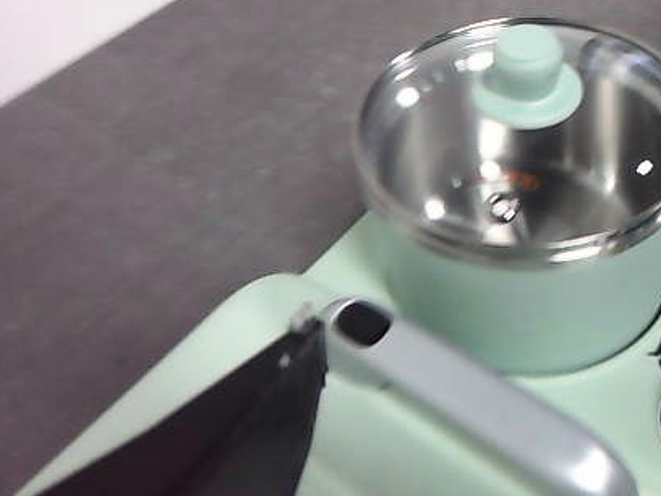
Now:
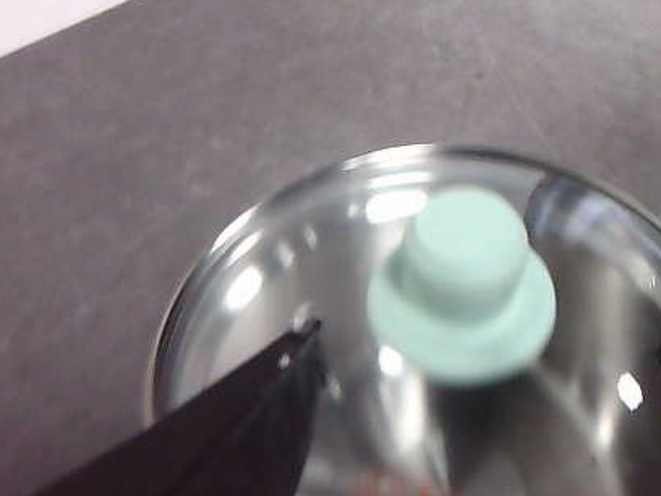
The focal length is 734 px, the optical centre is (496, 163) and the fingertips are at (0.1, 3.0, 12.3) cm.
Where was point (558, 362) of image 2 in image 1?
[584, 159]
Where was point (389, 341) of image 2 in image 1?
[486, 114]
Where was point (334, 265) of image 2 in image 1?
[448, 92]
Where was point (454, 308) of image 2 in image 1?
[523, 89]
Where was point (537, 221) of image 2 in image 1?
[574, 58]
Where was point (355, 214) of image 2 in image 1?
[461, 66]
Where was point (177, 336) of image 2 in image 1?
[371, 112]
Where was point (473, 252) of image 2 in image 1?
[532, 54]
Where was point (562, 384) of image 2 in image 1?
[587, 172]
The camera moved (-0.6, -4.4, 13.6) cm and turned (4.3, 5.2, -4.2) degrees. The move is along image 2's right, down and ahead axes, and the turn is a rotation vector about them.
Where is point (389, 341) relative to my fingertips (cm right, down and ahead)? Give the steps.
In image 1: (486, 114)
Lens distortion: small
Without the rotation = (486, 114) rotated by (-4.3, -5.2, 4.2) degrees = (421, 166)
Shift in y = 166 - 341 = -175 px
Pixels from centre = 166 - 163 = 3 px
Depth = (focal length × move down - pixels from centre × move ahead) / shift = (734 × (-4.4) - 3 × 13.6) / (-175) = (-3229.6 - 40.8) / (-175) = -3270.4 / (-175) = 18.7 cm
Right of the camera = (x - centre x) × depth / focal length = (389 - 496) × 18.7 / 734 = -2.7 cm
Down from the camera = (y - centre y) × depth / focal length = (341 - 163) × 18.7 / 734 = 4.5 cm
Offset = (right, down, depth) - fingertips = (-2.7, 4.5, 18.7) - (0.1, 3.0, 12.3) = (-2.8, 1.5, 6.4) cm
Between the fingers? no
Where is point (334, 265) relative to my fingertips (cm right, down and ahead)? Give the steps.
In image 1: (448, 92)
Lens distortion: small
Without the rotation = (448, 92) rotated by (-4.3, -5.2, 4.2) degrees = (384, 141)
Shift in y = 141 - 265 = -124 px
Pixels from centre = 141 - 163 = -22 px
Depth = (focal length × move down - pixels from centre × move ahead) / shift = (734 × (-4.4) - (-22) × 13.6) / (-124) = (-3229.6 - (-299.2)) / (-124) = -2930.4 / (-124) = 23.6 cm
Right of the camera = (x - centre x) × depth / focal length = (334 - 496) × 23.6 / 734 = -5.2 cm
Down from the camera = (y - centre y) × depth / focal length = (265 - 163) × 23.6 / 734 = 3.3 cm
Offset = (right, down, depth) - fingertips = (-5.2, 3.3, 23.6) - (0.1, 3.0, 12.3) = (-5.3, 0.3, 11.3) cm
Between the fingers? no
